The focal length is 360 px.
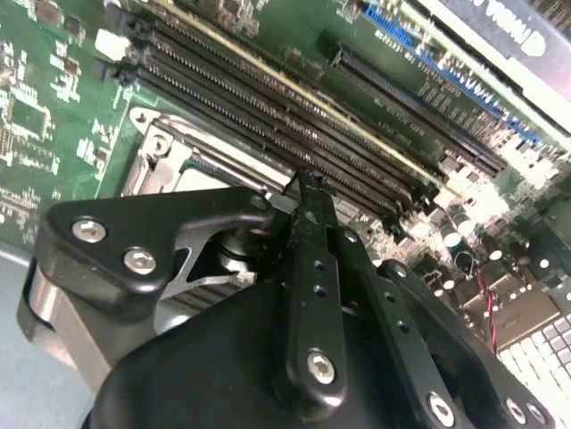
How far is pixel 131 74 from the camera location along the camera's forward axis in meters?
0.139

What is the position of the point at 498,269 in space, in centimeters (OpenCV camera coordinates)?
(11.4, 3.0, 18.6)

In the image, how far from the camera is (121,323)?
2.64 inches

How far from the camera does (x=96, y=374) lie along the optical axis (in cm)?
6.3

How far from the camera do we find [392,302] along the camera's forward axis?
0.090 m

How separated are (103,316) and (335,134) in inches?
4.63

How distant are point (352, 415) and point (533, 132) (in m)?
0.151

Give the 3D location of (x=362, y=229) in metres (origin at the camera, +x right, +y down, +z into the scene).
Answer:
(0.042, 0.009, 0.188)

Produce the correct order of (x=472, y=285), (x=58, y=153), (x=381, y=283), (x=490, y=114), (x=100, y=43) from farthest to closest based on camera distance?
(x=472, y=285) > (x=58, y=153) > (x=490, y=114) > (x=100, y=43) > (x=381, y=283)

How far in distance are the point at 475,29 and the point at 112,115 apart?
0.145 metres

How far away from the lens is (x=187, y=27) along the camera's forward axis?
0.133 metres

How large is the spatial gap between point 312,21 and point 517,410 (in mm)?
135

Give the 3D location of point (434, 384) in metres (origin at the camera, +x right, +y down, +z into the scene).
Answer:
(0.030, 0.034, 0.069)

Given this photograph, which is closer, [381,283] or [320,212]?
[381,283]

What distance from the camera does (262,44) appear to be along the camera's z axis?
0.138 meters

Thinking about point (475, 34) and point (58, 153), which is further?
point (58, 153)

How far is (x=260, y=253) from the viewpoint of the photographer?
0.367 feet

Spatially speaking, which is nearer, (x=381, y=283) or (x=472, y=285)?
(x=381, y=283)

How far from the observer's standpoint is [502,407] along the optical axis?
75 millimetres

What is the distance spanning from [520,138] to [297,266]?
0.427 feet

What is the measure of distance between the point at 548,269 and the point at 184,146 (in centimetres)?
18.7

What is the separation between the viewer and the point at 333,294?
8.3cm

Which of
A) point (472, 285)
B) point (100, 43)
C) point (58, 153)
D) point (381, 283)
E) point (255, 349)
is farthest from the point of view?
point (472, 285)
